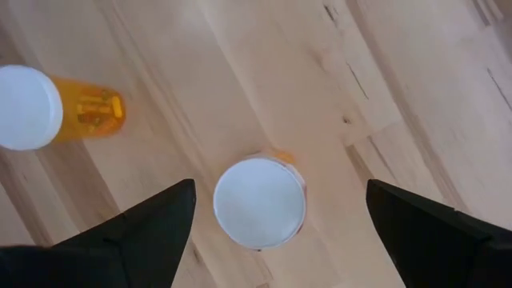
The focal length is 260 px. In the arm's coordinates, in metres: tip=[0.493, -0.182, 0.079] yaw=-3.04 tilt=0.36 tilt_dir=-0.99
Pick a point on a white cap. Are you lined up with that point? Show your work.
White cap: pixel (30, 103)
Going straight down, the gripper lands at: (287, 183)
Offset right in the image ≈ -0.134 m
Offset up in the image ≈ 0.039 m
Image right, in the arm's axes = (cos(yaw), sin(yaw)) = (cos(-3.04), sin(-3.04)) = (-0.995, -0.101)
Image up, in the arm's axes = (-sin(yaw), cos(yaw)) = (0.101, -0.995)
Move = offset right * image right + offset up * image up = -0.134 * (-0.995, -0.101) + 0.039 * (0.101, -0.995) = (0.137, -0.025) m
Goal = tip + move = (0.493, -0.182) + (0.137, -0.025) = (0.630, -0.207) m
Length of the move = sqrt(0.137^2 + (-0.025)^2) = 0.139 m
Lined up (within 0.02 m)? 0.139 >= 0.02, so no
